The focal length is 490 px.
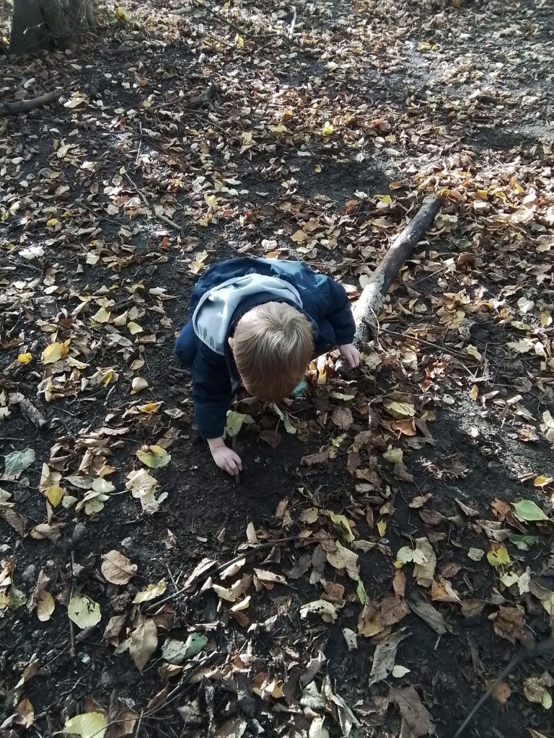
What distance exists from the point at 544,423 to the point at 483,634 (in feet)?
3.94

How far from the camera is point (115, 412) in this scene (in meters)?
2.72

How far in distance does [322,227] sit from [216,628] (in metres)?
2.89

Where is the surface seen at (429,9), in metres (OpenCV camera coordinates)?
(2.16, -5.11, 6.90)

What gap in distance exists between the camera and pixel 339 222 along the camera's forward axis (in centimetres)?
383

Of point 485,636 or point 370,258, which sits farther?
point 370,258

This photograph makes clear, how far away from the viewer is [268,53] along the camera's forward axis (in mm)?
5922

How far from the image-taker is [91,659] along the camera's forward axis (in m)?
1.97

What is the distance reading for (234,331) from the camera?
203 cm

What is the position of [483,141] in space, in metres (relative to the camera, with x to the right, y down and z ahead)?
(1.96, -2.16, 4.62)

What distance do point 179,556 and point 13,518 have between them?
2.70 feet

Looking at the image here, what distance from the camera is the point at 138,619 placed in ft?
6.70

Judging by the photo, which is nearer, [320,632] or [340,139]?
[320,632]

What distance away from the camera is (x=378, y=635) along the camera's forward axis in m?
2.01

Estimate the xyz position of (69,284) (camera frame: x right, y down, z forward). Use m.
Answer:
(-1.44, -0.59, 3.38)

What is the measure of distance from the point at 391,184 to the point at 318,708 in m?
3.73

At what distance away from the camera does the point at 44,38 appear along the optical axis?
5.43 meters

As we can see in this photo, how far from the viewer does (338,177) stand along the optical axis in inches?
167

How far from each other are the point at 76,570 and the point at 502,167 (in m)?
4.48

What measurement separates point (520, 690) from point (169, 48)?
266 inches

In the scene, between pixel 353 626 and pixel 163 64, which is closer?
pixel 353 626

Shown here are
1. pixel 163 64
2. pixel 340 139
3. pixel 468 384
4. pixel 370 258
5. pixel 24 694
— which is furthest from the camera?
pixel 163 64

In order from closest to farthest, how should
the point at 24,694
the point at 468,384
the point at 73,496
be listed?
the point at 24,694, the point at 73,496, the point at 468,384
